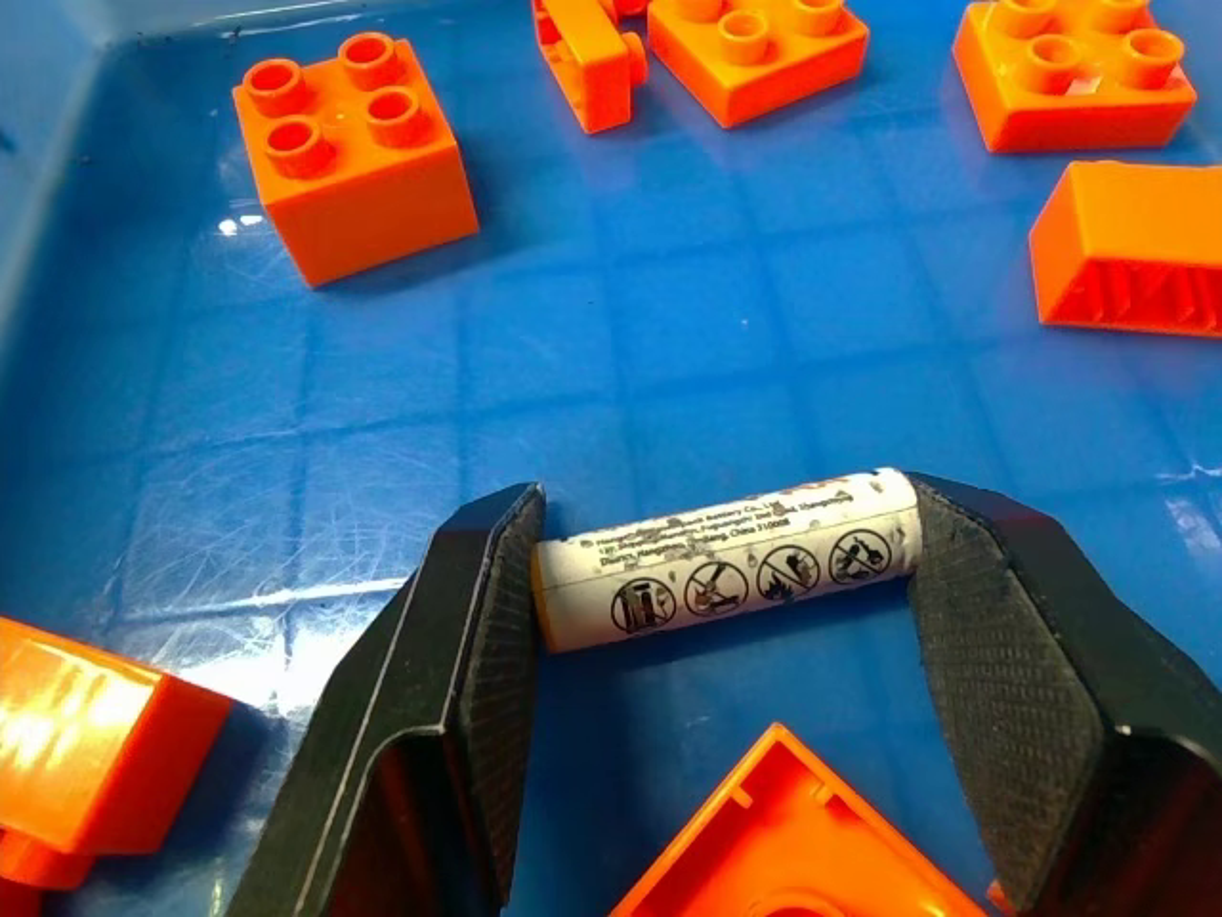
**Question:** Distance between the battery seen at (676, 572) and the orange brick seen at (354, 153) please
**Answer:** 8.2 centimeters.

